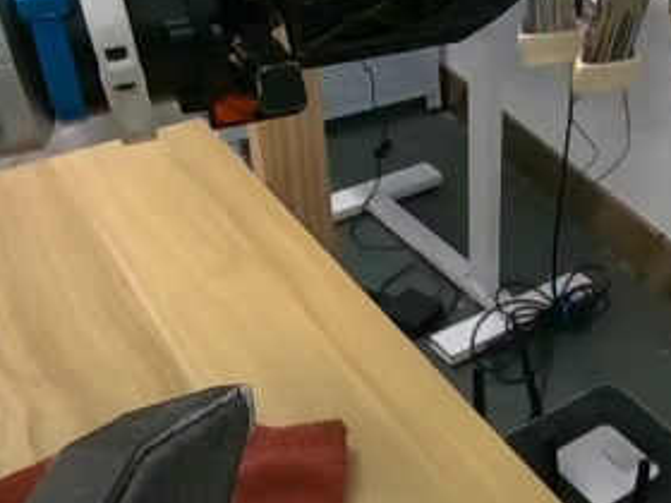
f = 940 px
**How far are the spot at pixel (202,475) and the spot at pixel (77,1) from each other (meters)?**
roughly 0.215 m

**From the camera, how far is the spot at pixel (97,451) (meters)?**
Depth: 0.085 m.

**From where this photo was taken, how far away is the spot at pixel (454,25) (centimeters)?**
About 30.3 cm from the camera.

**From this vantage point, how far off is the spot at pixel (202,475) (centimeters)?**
Its depth is about 9.5 cm.

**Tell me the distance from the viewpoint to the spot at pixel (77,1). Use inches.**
Maybe 11.0 in.

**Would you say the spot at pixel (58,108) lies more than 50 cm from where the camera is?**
No

